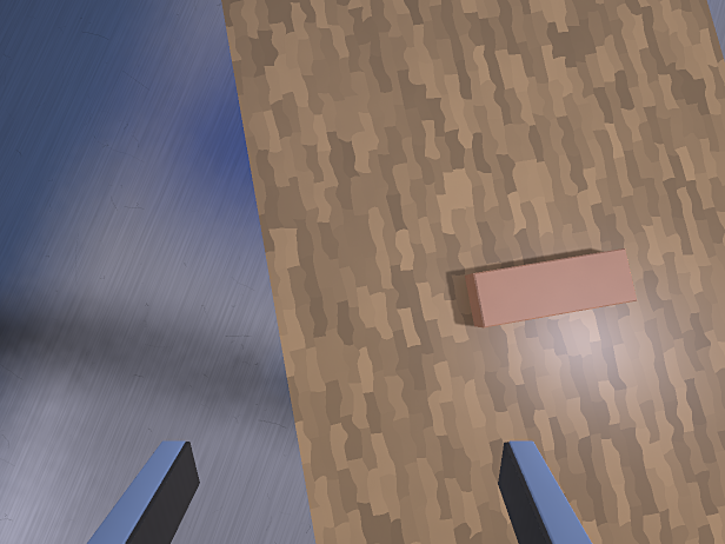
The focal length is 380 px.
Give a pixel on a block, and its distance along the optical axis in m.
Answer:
(550,287), 0.252 m

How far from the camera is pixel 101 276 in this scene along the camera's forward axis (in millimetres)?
261

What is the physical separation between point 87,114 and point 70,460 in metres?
0.237

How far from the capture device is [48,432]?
25.0 cm

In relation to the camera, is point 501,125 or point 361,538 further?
point 501,125

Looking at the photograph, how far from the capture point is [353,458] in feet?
0.837

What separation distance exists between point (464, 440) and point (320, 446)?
3.88 inches

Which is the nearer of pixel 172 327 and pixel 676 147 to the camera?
pixel 172 327

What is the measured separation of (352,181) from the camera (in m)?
0.273

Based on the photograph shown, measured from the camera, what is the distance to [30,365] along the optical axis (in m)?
0.253

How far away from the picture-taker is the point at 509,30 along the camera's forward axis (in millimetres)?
290

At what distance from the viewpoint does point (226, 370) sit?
0.847 ft

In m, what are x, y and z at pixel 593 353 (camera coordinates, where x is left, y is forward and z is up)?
(-0.166, 0.269, -0.059)

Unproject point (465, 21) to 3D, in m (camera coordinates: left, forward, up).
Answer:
(-0.079, 0.289, 0.192)

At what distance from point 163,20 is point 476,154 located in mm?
252

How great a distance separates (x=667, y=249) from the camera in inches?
10.97

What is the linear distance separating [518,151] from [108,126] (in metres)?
0.298
